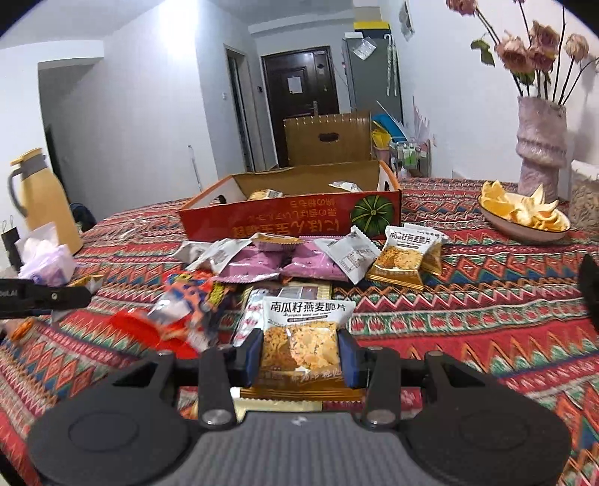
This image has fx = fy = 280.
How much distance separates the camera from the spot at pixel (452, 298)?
~0.24 metres.
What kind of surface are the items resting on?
They're on a table covered with a colourful, mostly red patterned cloth.
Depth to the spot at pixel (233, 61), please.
~2.90 metres.
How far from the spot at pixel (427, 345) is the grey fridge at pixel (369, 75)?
~2.95 metres.
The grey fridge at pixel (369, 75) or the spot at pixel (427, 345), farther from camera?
The grey fridge at pixel (369, 75).
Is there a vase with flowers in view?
Yes, there's a vase of dried-looking pink flowers on the right.
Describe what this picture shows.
A black gripper is around a clear-windowed snack packet, with more wrapped snacks, an open red box, a bowl of yellow pieces and a flower vase on a patterned tablecloth in a white-walled room.
